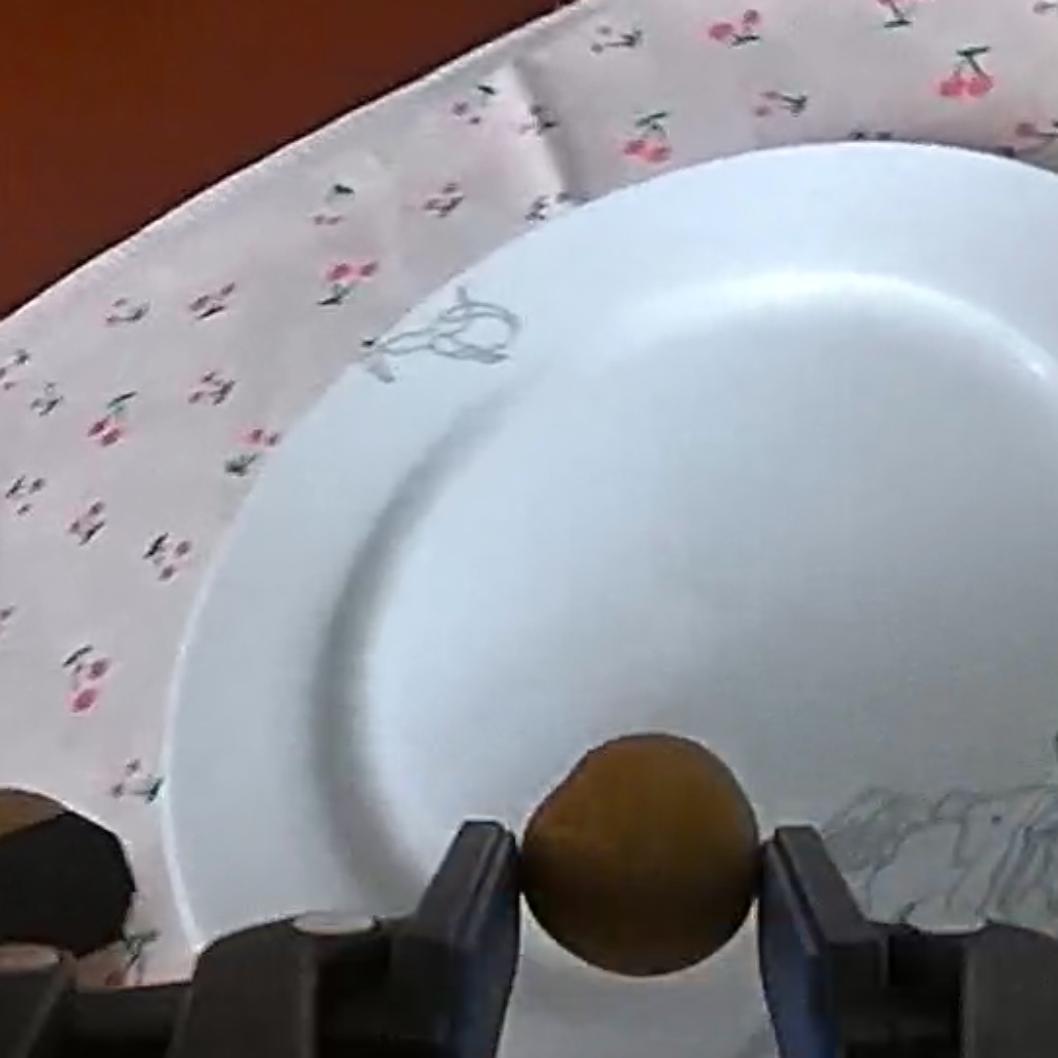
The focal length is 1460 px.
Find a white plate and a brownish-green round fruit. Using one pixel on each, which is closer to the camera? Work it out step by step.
White plate: at (895, 479), depth ≈ 24.2 cm
Brownish-green round fruit: at (645, 840), depth ≈ 13.9 cm
Depths: 13.9 < 24.2
Answer: brownish-green round fruit
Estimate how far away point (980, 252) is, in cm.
25.7
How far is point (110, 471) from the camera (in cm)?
34.3
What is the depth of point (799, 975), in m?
0.107
